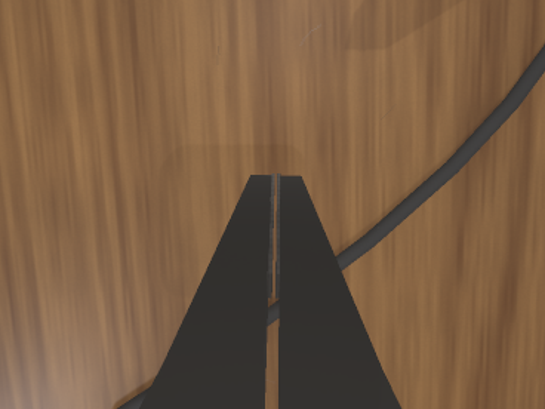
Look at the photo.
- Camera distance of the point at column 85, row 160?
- The camera is separated from the point at column 85, row 160 by 154 millimetres.
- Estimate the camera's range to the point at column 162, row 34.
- The distance between the lens and the point at column 162, row 34 is 142 millimetres.
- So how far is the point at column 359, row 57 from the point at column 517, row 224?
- As the crow flies, the point at column 359, row 57 to the point at column 517, row 224 is 89 millimetres.
